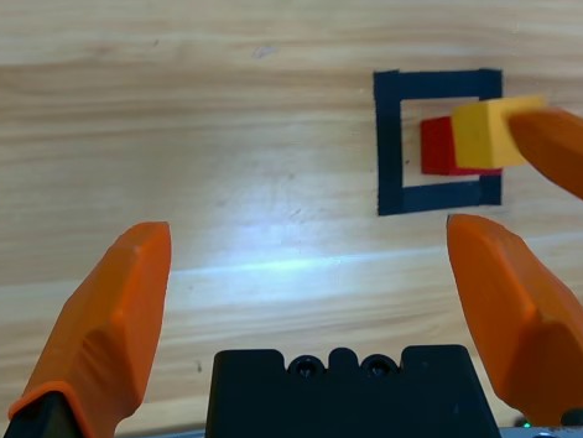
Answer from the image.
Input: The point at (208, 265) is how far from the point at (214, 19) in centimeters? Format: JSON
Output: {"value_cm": 16.6}
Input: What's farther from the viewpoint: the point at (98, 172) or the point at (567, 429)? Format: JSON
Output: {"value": "point at (98, 172)"}
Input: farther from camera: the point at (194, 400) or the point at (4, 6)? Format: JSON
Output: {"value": "point at (194, 400)"}
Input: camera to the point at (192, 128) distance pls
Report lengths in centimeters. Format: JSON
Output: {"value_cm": 32.3}
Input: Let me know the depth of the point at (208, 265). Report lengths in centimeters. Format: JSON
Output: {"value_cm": 33.7}
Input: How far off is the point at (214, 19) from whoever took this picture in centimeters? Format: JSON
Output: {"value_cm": 31.7}
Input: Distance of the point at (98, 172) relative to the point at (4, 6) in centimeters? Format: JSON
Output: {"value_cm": 11.5}
